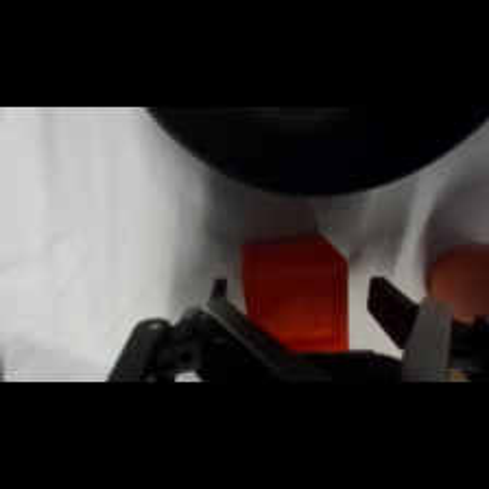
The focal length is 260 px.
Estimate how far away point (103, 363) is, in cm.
21.5
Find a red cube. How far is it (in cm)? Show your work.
Pixel: (293, 291)
Endpoints: (245, 292), (346, 292)
Apparent size = 346 - 245 = 101 px
Physical size ≈ 5.4 cm
Distance = focal length · physical size / apparent size = 260 · 5.4 / 101 = 13.9 cm
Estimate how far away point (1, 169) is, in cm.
17.0
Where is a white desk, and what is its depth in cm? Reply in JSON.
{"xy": [99, 230], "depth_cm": 18.3}
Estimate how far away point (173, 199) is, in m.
0.18
